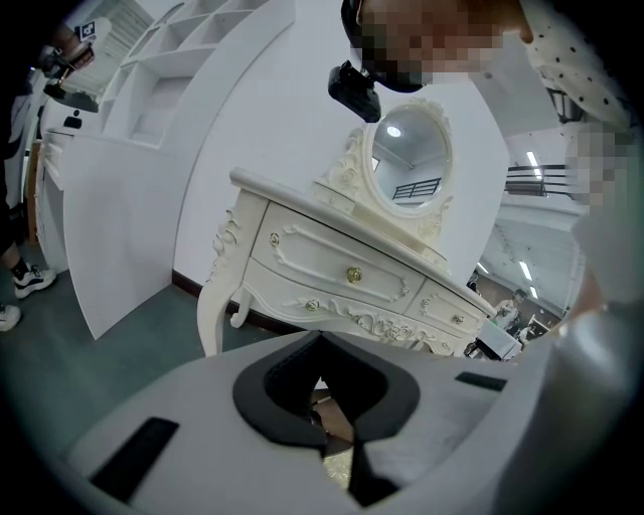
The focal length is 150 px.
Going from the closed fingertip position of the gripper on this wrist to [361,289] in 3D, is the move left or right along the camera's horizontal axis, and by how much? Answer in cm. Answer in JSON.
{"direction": "right", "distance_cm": 7.9}

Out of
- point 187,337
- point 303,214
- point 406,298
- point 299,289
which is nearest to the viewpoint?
point 303,214

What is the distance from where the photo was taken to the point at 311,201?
0.234 metres

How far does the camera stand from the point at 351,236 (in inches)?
10.55

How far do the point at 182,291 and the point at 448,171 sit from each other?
165.7 cm

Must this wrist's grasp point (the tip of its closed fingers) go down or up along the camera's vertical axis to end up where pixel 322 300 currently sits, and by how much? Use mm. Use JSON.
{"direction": "down", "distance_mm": 34}

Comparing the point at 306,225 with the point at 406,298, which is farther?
the point at 406,298

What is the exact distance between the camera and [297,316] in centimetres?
30.8

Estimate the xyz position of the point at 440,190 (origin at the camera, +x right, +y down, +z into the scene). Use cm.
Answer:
(61.9, -34.7, 63.5)

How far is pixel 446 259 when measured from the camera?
599mm

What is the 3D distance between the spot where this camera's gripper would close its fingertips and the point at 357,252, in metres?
0.192

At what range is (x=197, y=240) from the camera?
0.666 m

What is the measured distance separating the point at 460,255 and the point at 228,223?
1.172 metres

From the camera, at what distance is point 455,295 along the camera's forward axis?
0.344 meters

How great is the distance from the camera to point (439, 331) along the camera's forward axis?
378 millimetres

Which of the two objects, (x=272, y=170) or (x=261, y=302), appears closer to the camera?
(x=261, y=302)

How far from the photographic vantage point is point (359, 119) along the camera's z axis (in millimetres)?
537

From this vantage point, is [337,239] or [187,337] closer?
[337,239]

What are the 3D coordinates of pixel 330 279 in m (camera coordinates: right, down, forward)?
(0.019, 0.041, 0.288)

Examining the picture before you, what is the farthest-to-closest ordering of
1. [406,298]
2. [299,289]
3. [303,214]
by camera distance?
[406,298], [299,289], [303,214]

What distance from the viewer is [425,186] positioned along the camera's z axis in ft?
2.175

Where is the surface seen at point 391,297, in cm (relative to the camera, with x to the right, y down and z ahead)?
(16.9, 9.5, 33.8)

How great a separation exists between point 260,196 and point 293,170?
1.443 feet

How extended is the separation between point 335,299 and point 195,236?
0.786 meters

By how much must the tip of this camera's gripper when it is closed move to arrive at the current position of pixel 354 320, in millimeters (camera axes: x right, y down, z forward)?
(72, 95, 228)

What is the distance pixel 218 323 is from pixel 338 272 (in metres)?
0.322

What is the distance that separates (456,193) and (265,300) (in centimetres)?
103.4
